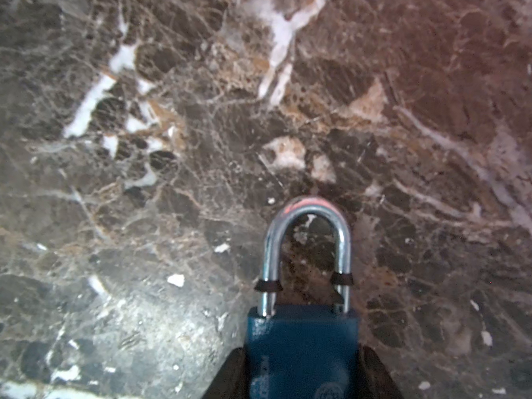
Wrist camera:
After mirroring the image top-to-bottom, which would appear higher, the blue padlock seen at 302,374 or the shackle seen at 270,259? the blue padlock
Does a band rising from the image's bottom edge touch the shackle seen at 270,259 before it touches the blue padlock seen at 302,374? no
